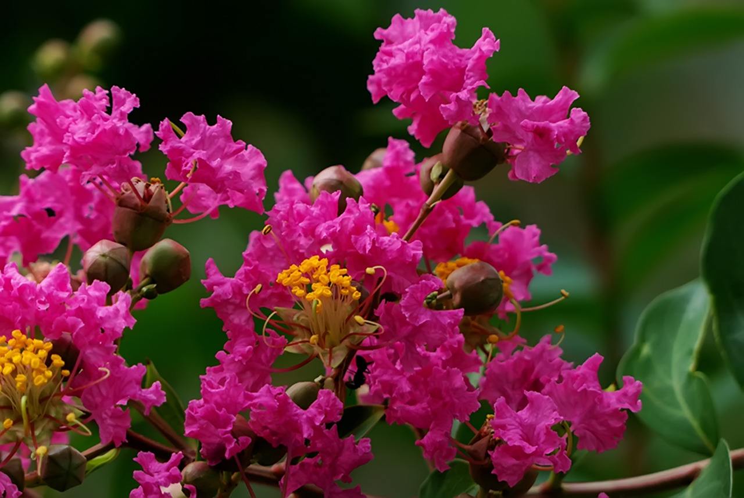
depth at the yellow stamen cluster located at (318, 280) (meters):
0.23
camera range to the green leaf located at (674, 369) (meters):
0.28
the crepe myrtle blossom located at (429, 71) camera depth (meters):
0.24
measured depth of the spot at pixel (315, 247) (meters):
0.24
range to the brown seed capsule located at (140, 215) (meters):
0.25
